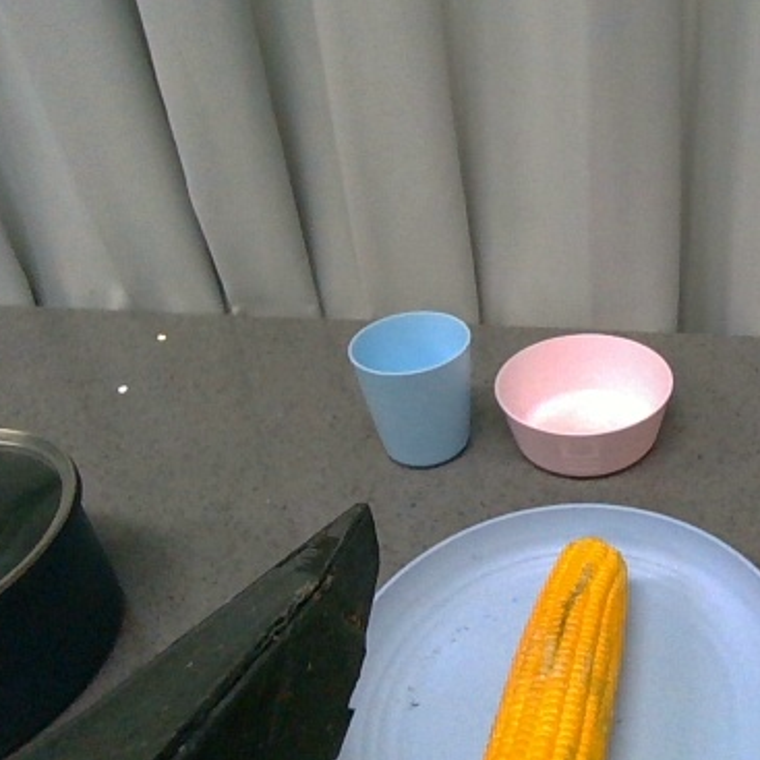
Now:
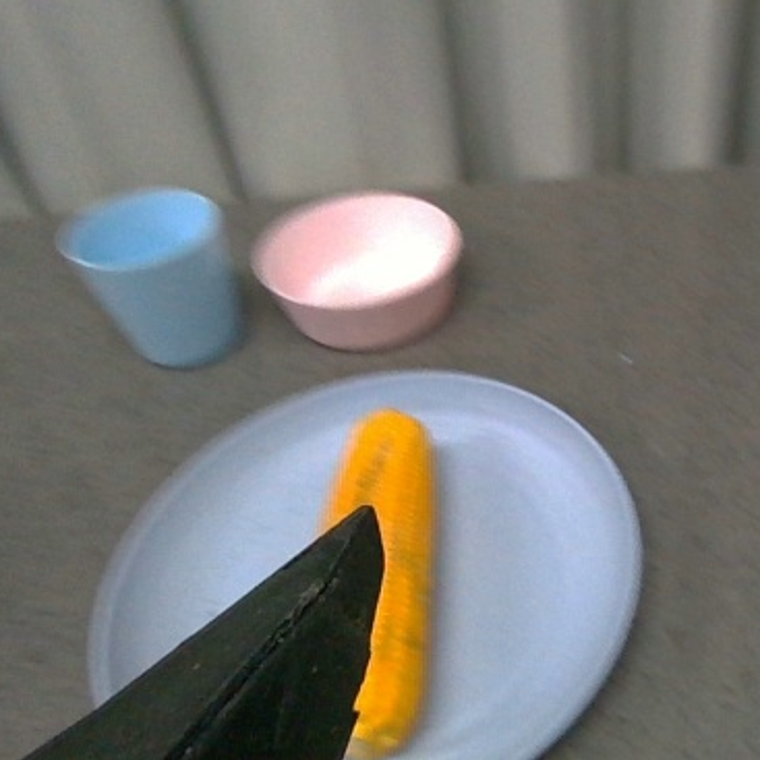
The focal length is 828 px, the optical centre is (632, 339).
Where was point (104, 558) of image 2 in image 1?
hidden
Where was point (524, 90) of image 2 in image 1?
[748, 253]
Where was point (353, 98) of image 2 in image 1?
[594, 247]
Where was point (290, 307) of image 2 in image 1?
[515, 427]
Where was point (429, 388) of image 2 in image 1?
[631, 522]
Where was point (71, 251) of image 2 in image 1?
[344, 351]
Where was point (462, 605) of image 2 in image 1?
[637, 743]
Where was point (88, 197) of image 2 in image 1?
[365, 307]
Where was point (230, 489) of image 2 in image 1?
[443, 587]
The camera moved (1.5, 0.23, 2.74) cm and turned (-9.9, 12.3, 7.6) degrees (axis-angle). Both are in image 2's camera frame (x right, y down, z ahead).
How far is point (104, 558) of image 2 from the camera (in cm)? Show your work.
In image 1: hidden, so can't triangulate
Estimated depth: about 39.2 cm
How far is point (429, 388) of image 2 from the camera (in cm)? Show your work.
In image 1: (631, 522)
Lens distortion: small
Without the rotation = (631, 522) rotated by (9.9, -12.3, -7.6) degrees = (468, 389)
Disparity in x = 468 - 429 = 39 px
Pixels from centre = 468 - 632 = -164 px
Depth = (focal length * move right - pixels from centre * move ahead) / disparity = (828 * 1.5 - (-164) * 2.74) / 39 = (1242 - (-449.36)) / 39 = 1691.36 / 39 = 43.4 cm
